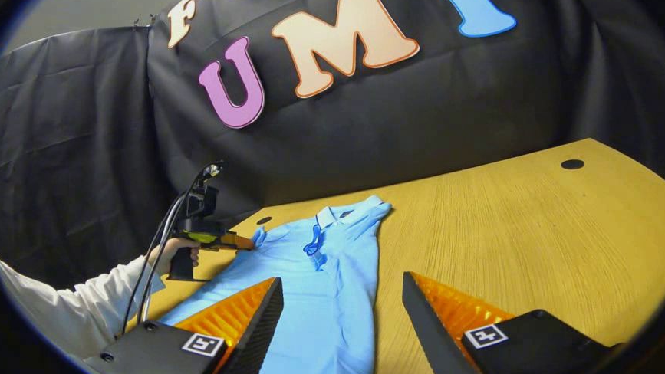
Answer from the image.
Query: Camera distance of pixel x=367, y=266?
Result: ~32.9 cm.
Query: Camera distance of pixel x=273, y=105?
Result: ~68.3 cm.
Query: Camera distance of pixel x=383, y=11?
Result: ~46.9 cm.
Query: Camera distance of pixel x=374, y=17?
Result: ~48.5 cm.
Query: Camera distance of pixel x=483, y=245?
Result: ~27.7 cm.
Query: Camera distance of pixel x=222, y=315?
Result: ~9.5 cm.
